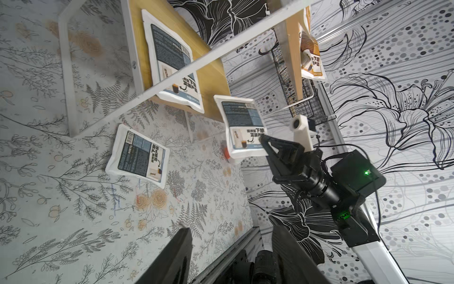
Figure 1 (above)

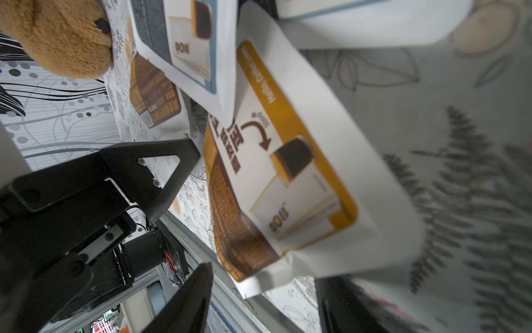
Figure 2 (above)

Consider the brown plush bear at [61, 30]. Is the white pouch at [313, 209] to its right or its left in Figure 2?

right

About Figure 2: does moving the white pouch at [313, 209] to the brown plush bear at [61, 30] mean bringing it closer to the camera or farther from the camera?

farther

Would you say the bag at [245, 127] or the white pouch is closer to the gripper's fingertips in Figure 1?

bag

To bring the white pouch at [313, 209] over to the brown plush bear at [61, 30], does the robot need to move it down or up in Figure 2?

up

